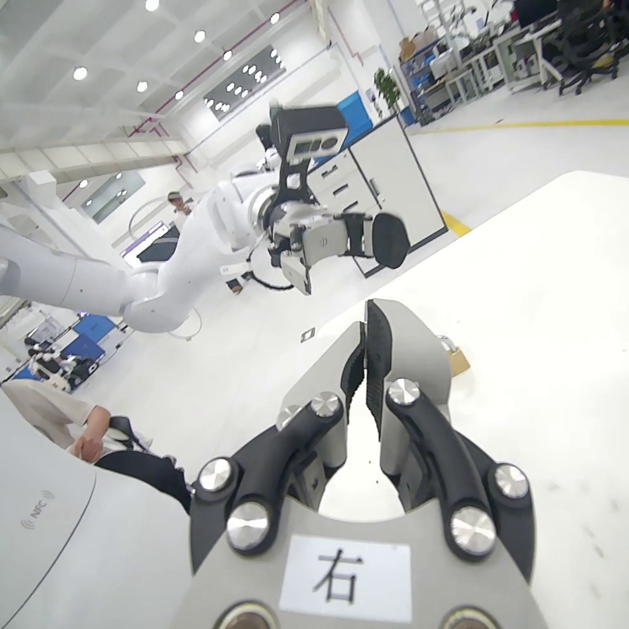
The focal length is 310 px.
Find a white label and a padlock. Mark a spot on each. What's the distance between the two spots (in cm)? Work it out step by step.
White label: pixel (332, 577), depth ≈ 5.1 cm
Padlock: pixel (460, 364), depth ≈ 36.0 cm
Offset across the image ≈ 13.1 cm
Depth offset = 36.0 - 5.1 = 30.9 cm
Straight-line distance = √(offset across the image² + depth offset²) = √(13.1² + 30.9²) = 33.6 cm
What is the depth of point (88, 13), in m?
3.03
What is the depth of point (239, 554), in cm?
5.3
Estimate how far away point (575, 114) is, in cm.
281.8
